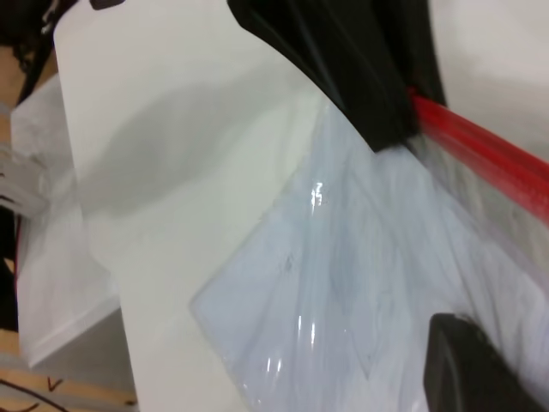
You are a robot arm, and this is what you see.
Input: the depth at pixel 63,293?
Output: Around 87.6 centimeters.
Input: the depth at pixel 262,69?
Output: Around 46.3 centimeters.
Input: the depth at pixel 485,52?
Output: Around 35.6 centimeters.
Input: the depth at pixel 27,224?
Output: Around 101.0 centimeters.
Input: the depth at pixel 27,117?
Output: Around 117.2 centimeters.
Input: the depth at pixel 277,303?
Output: Around 36.5 centimeters.
